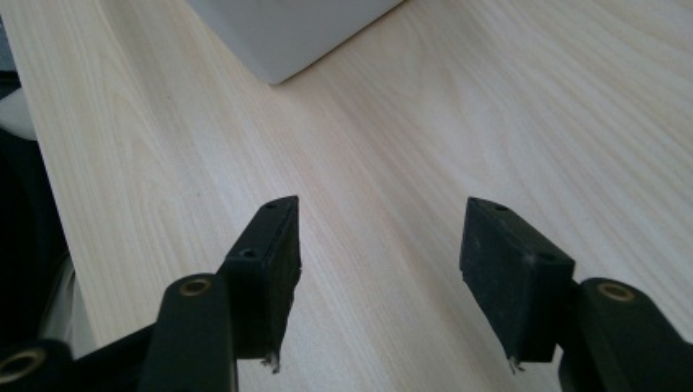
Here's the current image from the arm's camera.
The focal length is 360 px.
far object the spot at 288,265 vs the spot at 566,82: the spot at 566,82
far object the spot at 525,80 vs the spot at 131,62: the spot at 131,62
far object the spot at 38,33 vs the spot at 661,324: the spot at 38,33
depth to the spot at 370,268: 7.3 inches
